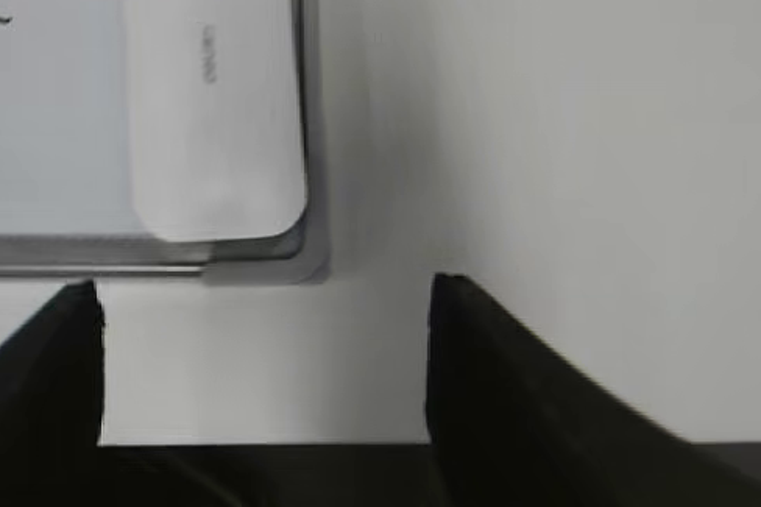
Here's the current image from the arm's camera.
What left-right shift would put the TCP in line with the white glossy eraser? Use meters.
left: 0.015 m
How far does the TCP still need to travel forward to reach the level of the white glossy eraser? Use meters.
roughly 0.171 m
